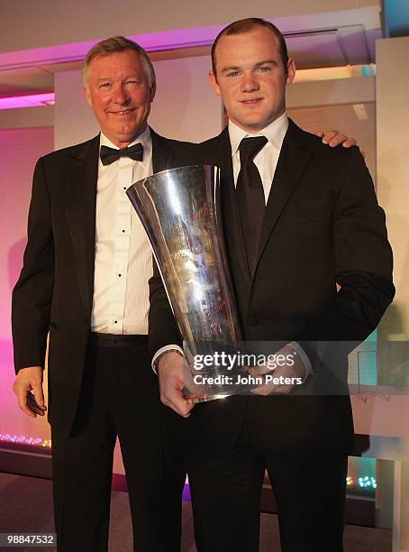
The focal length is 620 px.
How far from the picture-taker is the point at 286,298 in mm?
1128

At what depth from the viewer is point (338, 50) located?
1994 millimetres

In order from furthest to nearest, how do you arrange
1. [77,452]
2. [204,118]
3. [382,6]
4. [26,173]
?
[26,173]
[204,118]
[382,6]
[77,452]

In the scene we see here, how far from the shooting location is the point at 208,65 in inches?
84.8

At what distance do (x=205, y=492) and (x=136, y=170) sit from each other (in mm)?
778

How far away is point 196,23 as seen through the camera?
6.27 feet

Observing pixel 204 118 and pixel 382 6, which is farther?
pixel 204 118

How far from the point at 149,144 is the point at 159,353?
637mm

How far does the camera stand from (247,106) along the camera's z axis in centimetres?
116

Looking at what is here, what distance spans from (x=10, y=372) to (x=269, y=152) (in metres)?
1.90

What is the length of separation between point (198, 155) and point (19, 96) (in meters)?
1.66

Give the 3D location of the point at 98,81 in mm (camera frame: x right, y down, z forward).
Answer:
(-256, -469, 1485)

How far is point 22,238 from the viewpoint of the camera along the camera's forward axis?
2768mm

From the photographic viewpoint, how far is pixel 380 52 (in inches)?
75.7

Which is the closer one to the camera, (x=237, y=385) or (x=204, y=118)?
(x=237, y=385)

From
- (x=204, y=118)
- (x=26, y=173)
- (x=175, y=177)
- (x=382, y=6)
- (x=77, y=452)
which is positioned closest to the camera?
(x=175, y=177)

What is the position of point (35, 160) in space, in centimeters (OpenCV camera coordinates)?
(-76, -52, 276)

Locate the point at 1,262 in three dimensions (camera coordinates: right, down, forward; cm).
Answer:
(-92, -6, 279)

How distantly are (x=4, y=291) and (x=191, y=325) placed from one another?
1.93m

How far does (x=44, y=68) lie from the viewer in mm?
2223

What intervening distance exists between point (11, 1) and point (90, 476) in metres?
1.52

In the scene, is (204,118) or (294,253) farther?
(204,118)

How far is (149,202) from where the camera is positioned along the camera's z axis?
105 centimetres
